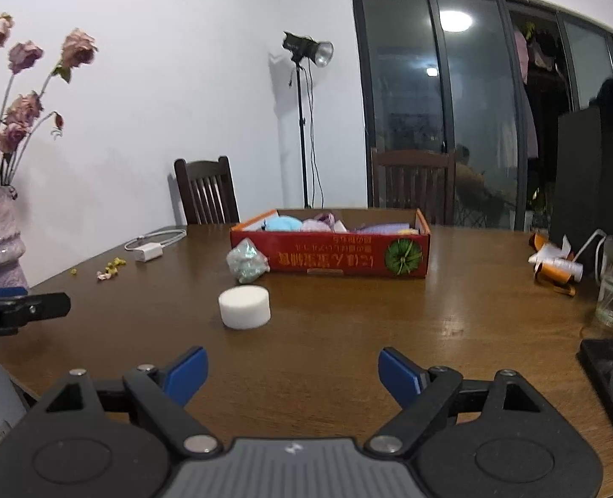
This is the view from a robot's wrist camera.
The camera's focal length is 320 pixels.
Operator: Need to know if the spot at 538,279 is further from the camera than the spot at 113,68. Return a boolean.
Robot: false
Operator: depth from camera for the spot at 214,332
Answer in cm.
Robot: Looks like 34.0 cm.
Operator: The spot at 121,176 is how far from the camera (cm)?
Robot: It's about 82.7 cm away.
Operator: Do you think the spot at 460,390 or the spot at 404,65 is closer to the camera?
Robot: The spot at 460,390 is closer.
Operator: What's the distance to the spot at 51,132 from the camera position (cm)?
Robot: Somewhere near 55.3 cm.
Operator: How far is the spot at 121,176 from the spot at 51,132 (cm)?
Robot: It comes to 29.3 cm.
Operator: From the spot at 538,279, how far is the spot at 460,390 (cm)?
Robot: Close to 48.0 cm.
